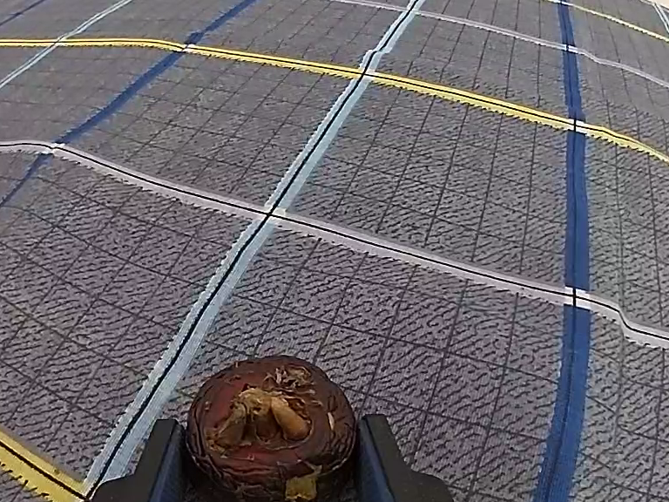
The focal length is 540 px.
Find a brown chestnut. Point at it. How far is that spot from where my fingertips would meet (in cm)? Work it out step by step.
Where the fingertips would meet: at (274, 444), depth ~ 12.9 cm
Brown chestnut: at (271, 447), depth ~ 10.8 cm
Ahead = object depth - fingertip depth = 10.8 - 12.9 = -2.1 cm
Right of the fingertips ~ -0.1 cm
Down from the fingertips ~ -0.5 cm
Straight-line distance = sqrt(ahead**2 + right**2 + down**2) = sqrt((-2.1)**2 + (-0.1)**2 + (-0.5)**2) = 2.2 cm
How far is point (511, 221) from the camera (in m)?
0.17
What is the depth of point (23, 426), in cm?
13.5
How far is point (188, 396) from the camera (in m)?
0.14
